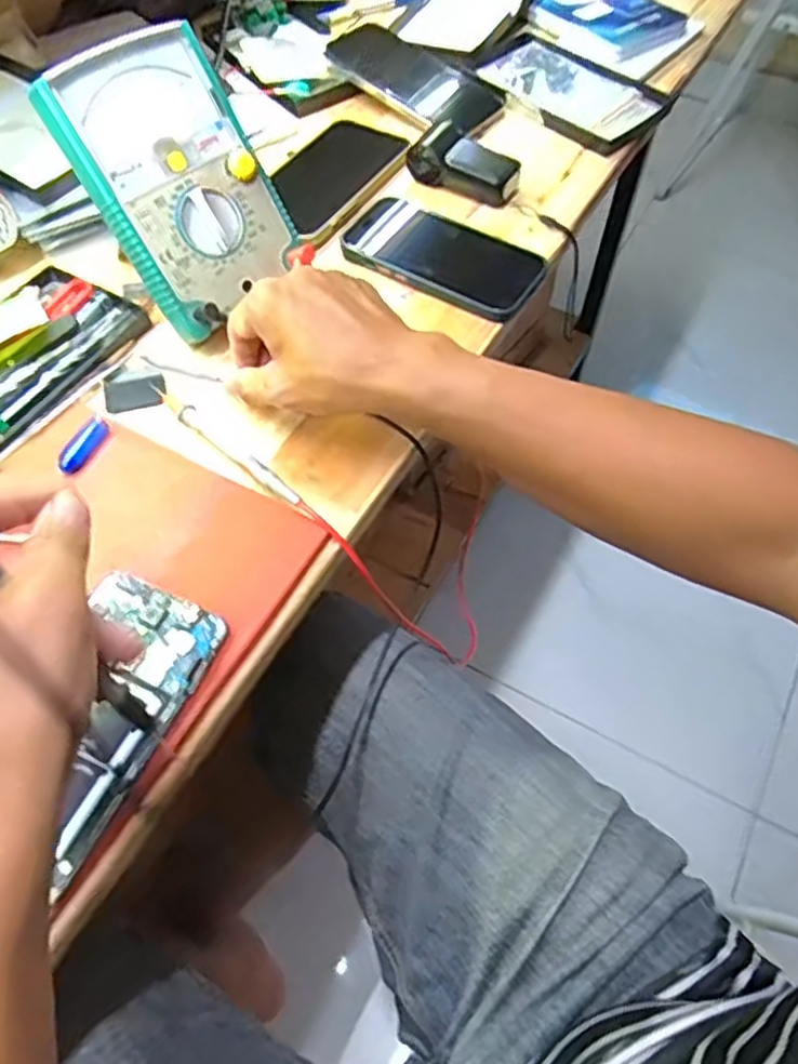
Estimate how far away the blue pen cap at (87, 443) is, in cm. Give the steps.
Opposite edges: (106, 422), (60, 472)
Real size ~ 4.2 cm
Size in the image = sqrt((106 - 60)**2 + (472 - 422)**2) = 68 px
Focal length ~ 720 px
Distance = focal length * real size / size in the image = 720 * 4.2 / 68 = 44.5 cm
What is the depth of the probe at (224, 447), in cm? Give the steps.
Opposite edges: (158, 392), (305, 510)
Real size ~ 11.7 cm
Size in the image = sqrt((305 - 158)**2 + (510 - 392)**2) = 189 px
Distance = focal length * real size / size in the image = 720 * 11.7 / 189 = 44.6 cm
